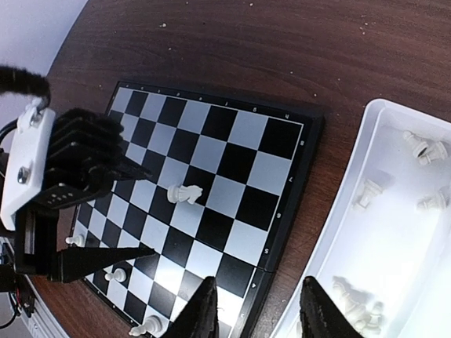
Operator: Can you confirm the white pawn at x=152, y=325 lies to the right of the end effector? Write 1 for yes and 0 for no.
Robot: 0
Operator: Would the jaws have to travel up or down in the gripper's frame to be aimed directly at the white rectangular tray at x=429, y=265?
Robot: down
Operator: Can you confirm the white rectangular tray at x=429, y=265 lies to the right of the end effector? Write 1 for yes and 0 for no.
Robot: 1
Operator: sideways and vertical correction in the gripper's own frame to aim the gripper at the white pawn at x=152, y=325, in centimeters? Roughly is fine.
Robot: 11 to the left; 17 down
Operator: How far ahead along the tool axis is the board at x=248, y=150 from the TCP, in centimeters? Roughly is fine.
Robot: 15
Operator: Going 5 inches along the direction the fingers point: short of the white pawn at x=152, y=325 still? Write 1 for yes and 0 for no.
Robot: 0
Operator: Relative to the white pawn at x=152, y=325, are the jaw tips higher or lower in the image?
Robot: higher
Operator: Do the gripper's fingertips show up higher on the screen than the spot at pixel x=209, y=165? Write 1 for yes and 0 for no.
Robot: 0
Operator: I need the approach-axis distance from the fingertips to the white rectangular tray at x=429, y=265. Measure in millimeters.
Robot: 46
